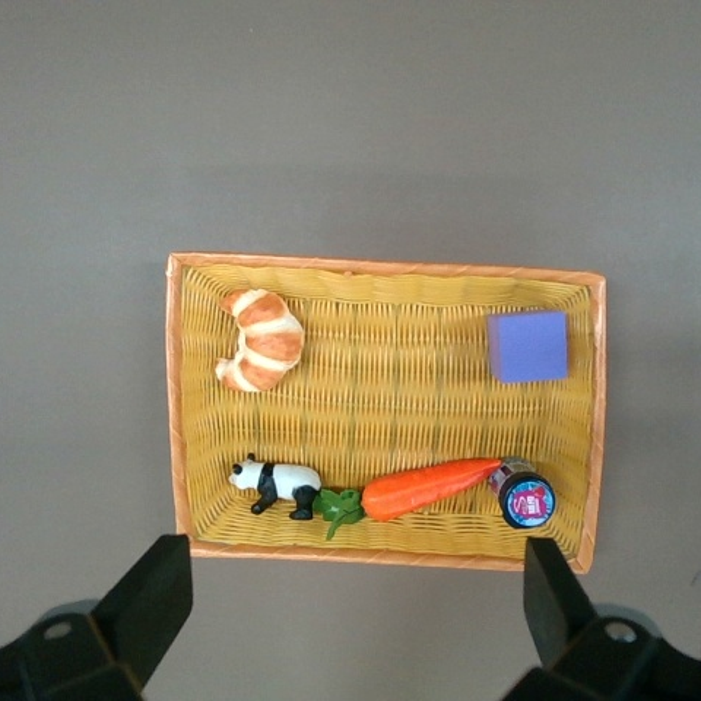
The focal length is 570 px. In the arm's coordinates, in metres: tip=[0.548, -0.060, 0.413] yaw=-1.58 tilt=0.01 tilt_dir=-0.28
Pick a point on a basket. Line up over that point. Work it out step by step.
Basket: at (393, 390)
Going straight down, the gripper lands at: (382, 388)
Gap right in the picture ≈ 0.011 m
Gap up in the picture ≈ -0.003 m
Picture right, in the arm's axes = (cos(yaw), sin(yaw)) = (cos(-1.58), sin(-1.58)) = (-0.009, -1.000)
Picture up, in the arm's axes = (-sin(yaw), cos(yaw)) = (1.000, -0.009)
Move = gap right × picture right + gap up × picture up = 0.011 × (-0.009, -1.000) + (-0.003) × (1.000, -0.009) = (-0.003, -0.011) m
Goal = tip + move = (0.548, -0.060) + (-0.003, -0.011) = (0.545, -0.071) m
Length of the move = √((-0.003)² + (-0.011)²) = 0.011 m
Lined up already (within 0.02 m)? 0.011 < 0.02, so yes
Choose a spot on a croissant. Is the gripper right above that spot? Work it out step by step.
Croissant: at (269, 346)
Going straight down, the gripper lands at: (382, 388)
Gap right in the picture ≈ -0.101 m
Gap up in the picture ≈ 0.047 m
Picture right, in the arm's axes = (cos(yaw), sin(yaw)) = (cos(-1.58), sin(-1.58)) = (-0.009, -1.000)
Picture up, in the arm's axes = (-sin(yaw), cos(yaw)) = (1.000, -0.009)
Move = gap right × picture right + gap up × picture up = -0.101 × (-0.009, -1.000) + 0.047 × (1.000, -0.009) = (0.048, 0.101) m
Goal = tip + move = (0.548, -0.060) + (0.048, 0.101) = (0.596, 0.041) m
Length of the move = √(0.048² + 0.101²) = 0.112 m
Lined up (within 0.02 m)? 0.112 ≥ 0.02, so no
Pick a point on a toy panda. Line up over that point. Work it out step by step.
Toy panda: at (295, 482)
Going straight down, the gripper lands at: (382, 388)
Gap right in the picture ≈ -0.086 m
Gap up in the picture ≈ -0.088 m
Picture right, in the arm's axes = (cos(yaw), sin(yaw)) = (cos(-1.58), sin(-1.58)) = (-0.009, -1.000)
Picture up, in the arm's axes = (-sin(yaw), cos(yaw)) = (1.000, -0.009)
Move = gap right × picture right + gap up × picture up = -0.086 × (-0.009, -1.000) + (-0.088) × (1.000, -0.009) = (-0.087, 0.087) m
Goal = tip + move = (0.548, -0.060) + (-0.087, 0.087) = (0.461, 0.027) m
Length of the move = √((-0.087)² + 0.087²) = 0.123 m
Lined up already (within 0.02 m)? 0.123 ≥ 0.02, so no
